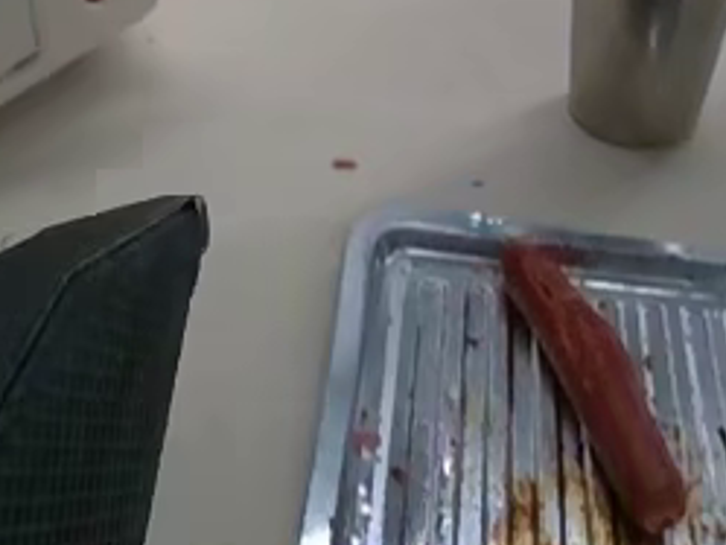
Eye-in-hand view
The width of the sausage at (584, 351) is 18 millimeters.
